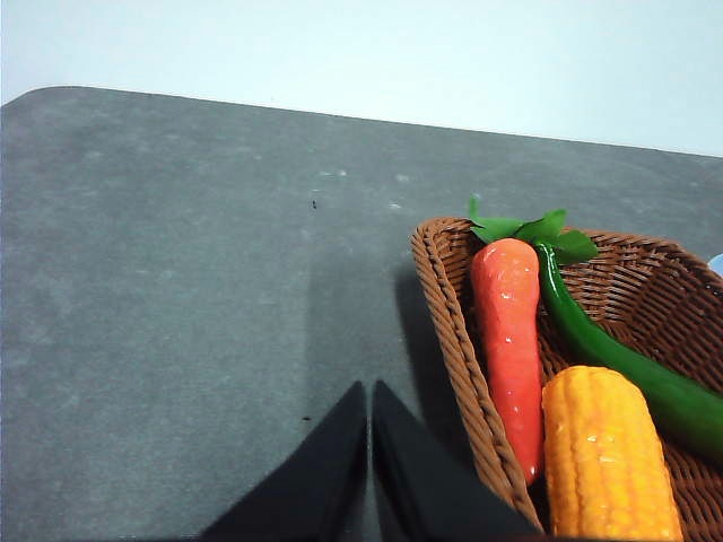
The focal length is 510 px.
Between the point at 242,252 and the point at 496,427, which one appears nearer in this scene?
the point at 496,427

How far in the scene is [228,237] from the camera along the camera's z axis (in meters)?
0.409

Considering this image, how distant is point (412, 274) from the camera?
1.316 feet

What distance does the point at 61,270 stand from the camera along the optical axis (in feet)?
1.122

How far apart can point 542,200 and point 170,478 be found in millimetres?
472

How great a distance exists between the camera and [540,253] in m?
0.325

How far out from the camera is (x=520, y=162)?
2.200 feet

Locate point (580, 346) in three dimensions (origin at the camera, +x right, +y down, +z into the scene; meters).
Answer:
(0.120, 0.045, 0.304)

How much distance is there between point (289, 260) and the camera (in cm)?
39.4

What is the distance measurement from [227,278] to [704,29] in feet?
2.380

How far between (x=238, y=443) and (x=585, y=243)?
244 millimetres

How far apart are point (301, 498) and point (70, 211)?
0.409m

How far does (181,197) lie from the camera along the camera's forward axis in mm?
453

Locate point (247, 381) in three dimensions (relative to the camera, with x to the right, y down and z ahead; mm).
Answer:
(-71, 62, 285)

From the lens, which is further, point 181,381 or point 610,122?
point 610,122

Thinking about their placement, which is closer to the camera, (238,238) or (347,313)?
(347,313)

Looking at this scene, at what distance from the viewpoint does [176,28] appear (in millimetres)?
639

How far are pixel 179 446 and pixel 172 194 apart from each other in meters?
0.274

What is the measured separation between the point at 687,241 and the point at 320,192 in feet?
1.244

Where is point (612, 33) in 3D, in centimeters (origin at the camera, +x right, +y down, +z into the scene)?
(31.7, -31.7, 69.0)

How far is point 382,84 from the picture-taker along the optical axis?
703mm

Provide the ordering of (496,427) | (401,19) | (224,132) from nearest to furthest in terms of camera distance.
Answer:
(496,427)
(224,132)
(401,19)

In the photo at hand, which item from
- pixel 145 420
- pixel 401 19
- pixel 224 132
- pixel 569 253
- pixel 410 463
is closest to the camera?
pixel 410 463
